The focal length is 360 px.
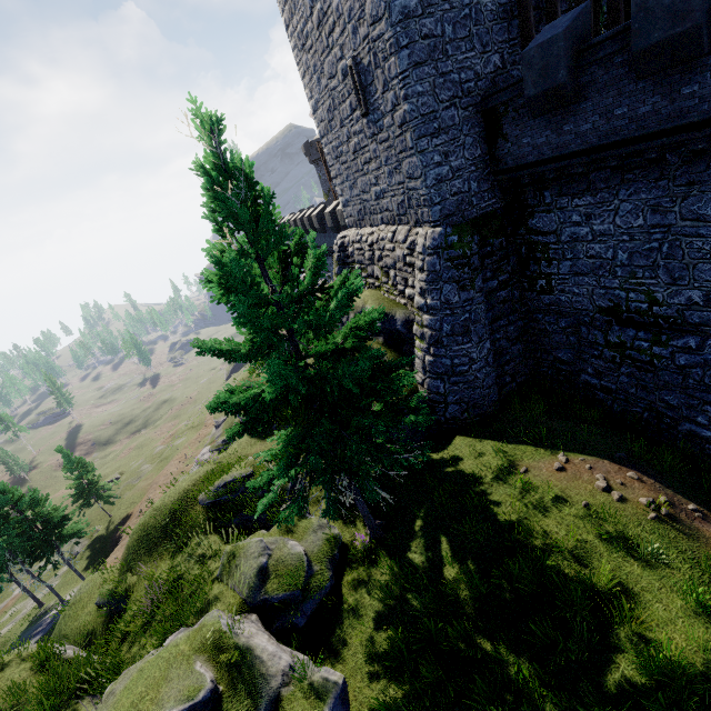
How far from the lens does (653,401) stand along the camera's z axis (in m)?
12.3

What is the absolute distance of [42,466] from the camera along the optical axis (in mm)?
74562

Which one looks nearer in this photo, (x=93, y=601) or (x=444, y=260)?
(x=444, y=260)

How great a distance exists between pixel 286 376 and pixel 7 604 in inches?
2331

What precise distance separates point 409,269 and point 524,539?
36.1 feet

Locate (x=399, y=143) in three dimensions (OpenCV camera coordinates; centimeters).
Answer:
(170, -821, 1380)

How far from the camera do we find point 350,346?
928 cm

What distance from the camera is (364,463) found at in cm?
884

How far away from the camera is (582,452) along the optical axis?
450 inches

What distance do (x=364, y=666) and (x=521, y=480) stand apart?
671 cm

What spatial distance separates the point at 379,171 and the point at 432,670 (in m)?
17.4

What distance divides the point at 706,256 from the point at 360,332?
395 inches

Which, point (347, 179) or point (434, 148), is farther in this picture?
point (347, 179)

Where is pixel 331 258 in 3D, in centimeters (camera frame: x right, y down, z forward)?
(-244, -994, 3634)

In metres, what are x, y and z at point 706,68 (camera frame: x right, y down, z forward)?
(7.99, -6.54, 8.10)

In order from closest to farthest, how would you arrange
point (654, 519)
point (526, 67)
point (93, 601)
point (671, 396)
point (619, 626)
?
point (619, 626) < point (654, 519) < point (526, 67) < point (671, 396) < point (93, 601)

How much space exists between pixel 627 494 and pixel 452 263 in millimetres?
9111

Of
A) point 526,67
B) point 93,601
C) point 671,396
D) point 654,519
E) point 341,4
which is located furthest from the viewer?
point 93,601

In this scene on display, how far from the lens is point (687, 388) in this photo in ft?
37.1

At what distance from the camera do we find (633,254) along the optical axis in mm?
11562

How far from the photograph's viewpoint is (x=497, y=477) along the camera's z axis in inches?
469

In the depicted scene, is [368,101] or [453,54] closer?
[453,54]

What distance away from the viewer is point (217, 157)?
23.3 feet
